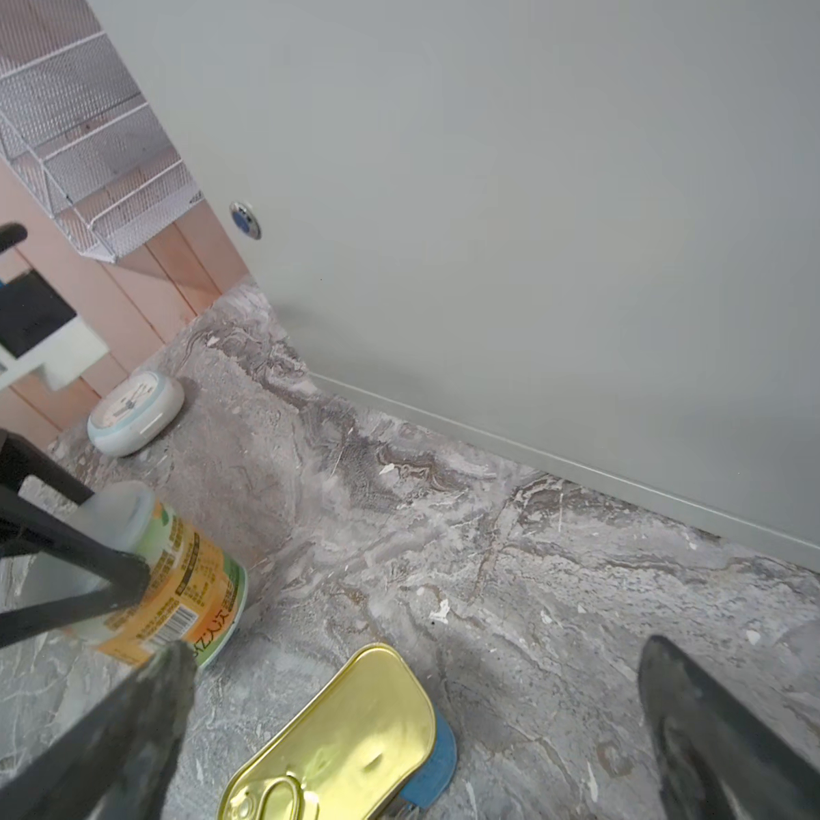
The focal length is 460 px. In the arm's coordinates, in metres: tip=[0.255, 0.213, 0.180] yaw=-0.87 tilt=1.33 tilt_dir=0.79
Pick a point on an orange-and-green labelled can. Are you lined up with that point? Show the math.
Orange-and-green labelled can: at (184, 575)
Spot straight below the gripper: (535, 812)
Offset right in the picture ≈ -0.155 m
Offset up in the picture ≈ 0.092 m
Picture right, in the arm's axes = (cos(yaw), sin(yaw)) = (cos(-0.87), sin(-0.87)) = (0.645, -0.764)
Picture up, in the arm's axes = (-sin(yaw), cos(yaw)) = (0.764, 0.645)
Move = offset right × picture right + offset up × picture up = -0.155 × (0.645, -0.764) + 0.092 × (0.764, 0.645) = (-0.030, 0.178) m
Target = tip + move = (0.255, 0.213) + (-0.030, 0.178) = (0.225, 0.391) m
Distance to move = √((-0.030)² + 0.178²) = 0.181 m
Lined up (within 0.02 m)? 0.181 ≥ 0.02, so no
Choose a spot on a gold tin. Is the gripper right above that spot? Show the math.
Gold tin: at (341, 731)
Spot straight below the gripper: (535, 812)
Offset right in the picture ≈ -0.073 m
Offset up in the picture ≈ 0.025 m
Picture right, in the arm's axes = (cos(yaw), sin(yaw)) = (cos(-0.87), sin(-0.87)) = (0.645, -0.764)
Picture up, in the arm's axes = (-sin(yaw), cos(yaw)) = (0.764, 0.645)
Move = offset right × picture right + offset up × picture up = -0.073 × (0.645, -0.764) + 0.025 × (0.764, 0.645) = (-0.028, 0.072) m
Target = tip + move = (0.255, 0.213) + (-0.028, 0.072) = (0.227, 0.285) m
Distance to move = √((-0.028)² + 0.072²) = 0.077 m
Lined up (within 0.02 m)? 0.077 ≥ 0.02, so no
